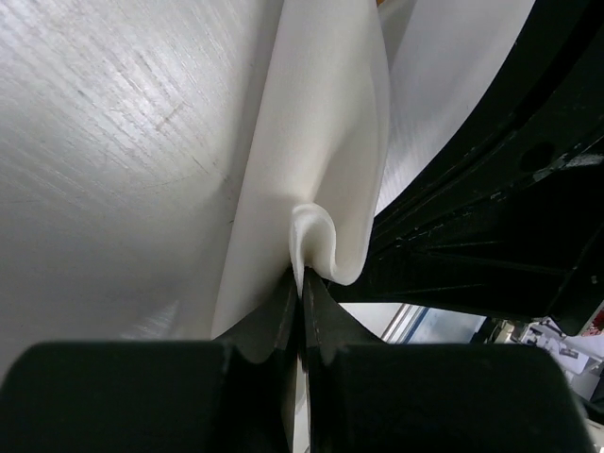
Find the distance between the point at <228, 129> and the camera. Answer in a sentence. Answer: The camera is separated from the point at <228, 129> by 11.5 cm.
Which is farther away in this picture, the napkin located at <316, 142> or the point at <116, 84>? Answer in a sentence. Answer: Of the napkin located at <316, 142> and the point at <116, 84>, the one farther from the camera is the napkin located at <316, 142>.
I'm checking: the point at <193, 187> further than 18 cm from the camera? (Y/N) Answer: N
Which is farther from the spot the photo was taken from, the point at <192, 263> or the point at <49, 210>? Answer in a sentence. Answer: From the camera's viewpoint, the farther of the point at <192, 263> and the point at <49, 210> is the point at <192, 263>.
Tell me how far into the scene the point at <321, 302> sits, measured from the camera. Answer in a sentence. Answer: The scene depth at the point at <321, 302> is 10.5 cm.
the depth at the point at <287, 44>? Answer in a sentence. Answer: Looking through the camera, the point at <287, 44> is about 11.2 cm away.
